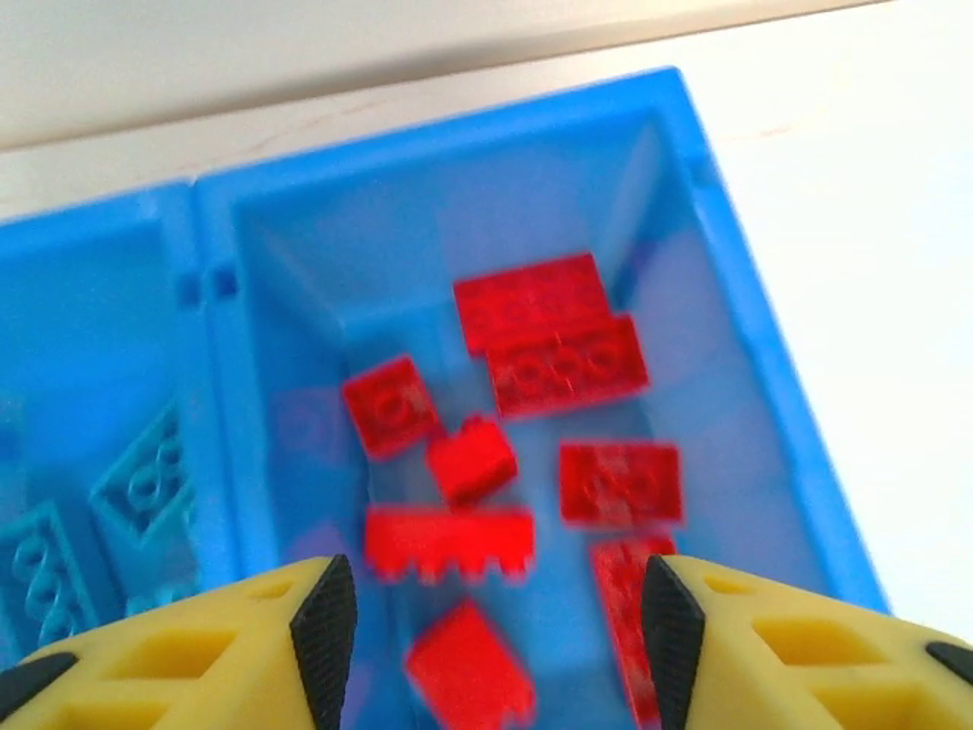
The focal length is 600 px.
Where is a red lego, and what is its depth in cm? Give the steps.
Location: (541, 297)
Opposite edges: (460, 320), (601, 283)
Apparent span = sqrt((601 - 460)^2 + (320 - 283)^2) = 146 px
True span: about 6.3 cm
Depth = focal length * true span / apparent span = 600 * 6.3 / 146 = 25.9 cm
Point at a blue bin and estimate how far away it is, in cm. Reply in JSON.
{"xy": [320, 265], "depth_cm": 21.8}
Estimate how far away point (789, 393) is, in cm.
15.6
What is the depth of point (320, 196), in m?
0.183
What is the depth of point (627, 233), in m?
0.231
